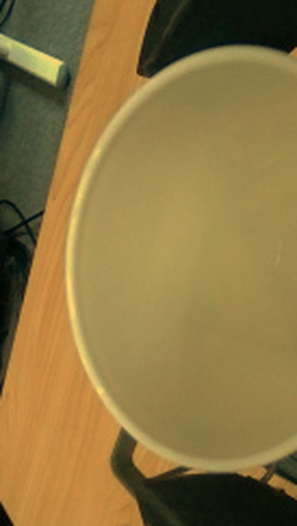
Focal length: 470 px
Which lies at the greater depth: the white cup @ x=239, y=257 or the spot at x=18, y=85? spot at x=18, y=85
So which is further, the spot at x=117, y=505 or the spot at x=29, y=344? spot at x=29, y=344
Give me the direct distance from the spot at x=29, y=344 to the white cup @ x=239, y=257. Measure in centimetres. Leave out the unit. 33.4
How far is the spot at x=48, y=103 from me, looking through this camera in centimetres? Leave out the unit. 154.6
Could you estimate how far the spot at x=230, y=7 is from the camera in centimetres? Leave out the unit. 8.0
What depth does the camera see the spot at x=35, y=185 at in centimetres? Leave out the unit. 160.6
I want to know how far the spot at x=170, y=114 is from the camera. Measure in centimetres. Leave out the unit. 8.8
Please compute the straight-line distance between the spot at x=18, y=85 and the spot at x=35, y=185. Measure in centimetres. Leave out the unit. 35.7
